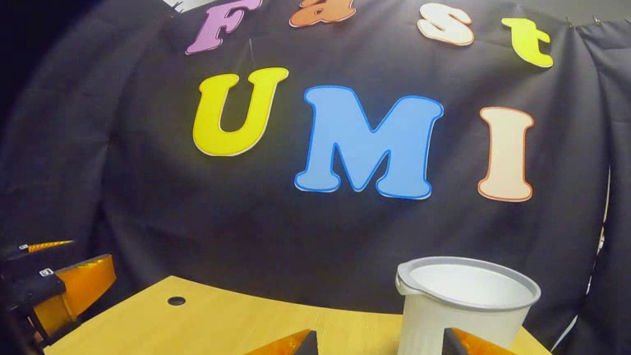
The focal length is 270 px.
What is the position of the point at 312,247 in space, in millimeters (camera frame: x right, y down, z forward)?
(-11, 195, 631)

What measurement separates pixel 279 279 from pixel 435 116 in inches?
24.36

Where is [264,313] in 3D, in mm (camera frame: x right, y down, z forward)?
(-143, 354, 545)

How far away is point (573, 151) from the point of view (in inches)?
18.71

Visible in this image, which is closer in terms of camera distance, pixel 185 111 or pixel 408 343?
pixel 408 343

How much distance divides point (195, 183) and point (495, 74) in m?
0.90

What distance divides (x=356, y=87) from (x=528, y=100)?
0.48 m

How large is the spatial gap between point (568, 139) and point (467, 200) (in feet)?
1.33

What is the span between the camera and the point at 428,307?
0.798 ft

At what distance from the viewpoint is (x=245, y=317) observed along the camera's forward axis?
0.52 metres

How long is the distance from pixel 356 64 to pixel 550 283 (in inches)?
35.47

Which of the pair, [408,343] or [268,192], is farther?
[268,192]

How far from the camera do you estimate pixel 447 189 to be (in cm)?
57.0

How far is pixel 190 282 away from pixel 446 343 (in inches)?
30.33

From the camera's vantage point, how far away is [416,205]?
0.58 m

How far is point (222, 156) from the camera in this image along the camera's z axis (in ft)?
2.29

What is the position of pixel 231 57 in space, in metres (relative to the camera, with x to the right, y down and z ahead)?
(-0.292, -0.439, 0.731)

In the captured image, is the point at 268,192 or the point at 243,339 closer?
the point at 243,339

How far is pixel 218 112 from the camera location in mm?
714

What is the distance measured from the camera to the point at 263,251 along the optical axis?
0.66 m

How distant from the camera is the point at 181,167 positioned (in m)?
0.72

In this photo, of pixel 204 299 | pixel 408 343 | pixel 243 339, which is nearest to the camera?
pixel 408 343

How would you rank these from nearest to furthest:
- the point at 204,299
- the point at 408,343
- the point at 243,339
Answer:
the point at 408,343
the point at 243,339
the point at 204,299
